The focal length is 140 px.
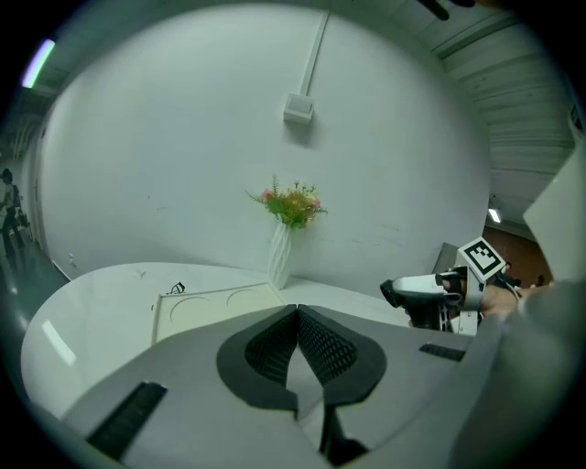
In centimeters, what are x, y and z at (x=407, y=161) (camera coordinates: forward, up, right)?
(46.2, 32.7, 49.1)

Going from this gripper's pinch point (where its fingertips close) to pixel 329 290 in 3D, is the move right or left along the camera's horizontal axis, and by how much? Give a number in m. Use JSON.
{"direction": "right", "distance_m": 0.116}

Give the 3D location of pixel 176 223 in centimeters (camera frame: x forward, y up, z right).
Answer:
(41.7, 4.6, -43.8)

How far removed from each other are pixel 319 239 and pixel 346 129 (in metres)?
0.417

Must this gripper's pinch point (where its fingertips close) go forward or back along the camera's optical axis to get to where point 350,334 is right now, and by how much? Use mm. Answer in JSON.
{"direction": "back", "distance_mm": 50}

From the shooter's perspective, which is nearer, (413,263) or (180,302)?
(180,302)

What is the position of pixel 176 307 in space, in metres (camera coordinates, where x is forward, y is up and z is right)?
(0.185, -0.127, -0.212)

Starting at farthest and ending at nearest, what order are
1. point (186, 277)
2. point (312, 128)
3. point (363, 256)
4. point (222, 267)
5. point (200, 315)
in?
point (363, 256) > point (222, 267) > point (312, 128) > point (186, 277) > point (200, 315)

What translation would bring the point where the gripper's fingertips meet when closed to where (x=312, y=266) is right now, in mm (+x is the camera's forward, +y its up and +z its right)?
(414, -62, 59)

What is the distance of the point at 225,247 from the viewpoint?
0.463 metres

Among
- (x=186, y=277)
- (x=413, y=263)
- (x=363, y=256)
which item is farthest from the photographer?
(x=413, y=263)

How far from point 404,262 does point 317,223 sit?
522 millimetres

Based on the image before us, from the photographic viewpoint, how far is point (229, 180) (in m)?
0.409

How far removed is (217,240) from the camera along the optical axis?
0.453 metres

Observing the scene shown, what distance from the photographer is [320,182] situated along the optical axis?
0.449 m

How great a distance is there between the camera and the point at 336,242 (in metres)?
0.512

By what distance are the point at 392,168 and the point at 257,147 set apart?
0.521 meters

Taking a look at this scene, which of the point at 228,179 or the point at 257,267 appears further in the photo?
the point at 257,267

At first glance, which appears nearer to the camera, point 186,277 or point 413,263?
point 186,277

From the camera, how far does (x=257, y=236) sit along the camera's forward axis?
1.538 ft

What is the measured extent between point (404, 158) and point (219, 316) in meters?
0.804

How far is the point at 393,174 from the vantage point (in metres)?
0.471

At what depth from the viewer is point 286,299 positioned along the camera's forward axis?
0.392 meters

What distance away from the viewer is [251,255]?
48.2 centimetres

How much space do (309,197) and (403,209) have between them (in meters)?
0.472

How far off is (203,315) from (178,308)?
0.052 m

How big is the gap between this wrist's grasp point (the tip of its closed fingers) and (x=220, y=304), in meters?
0.206
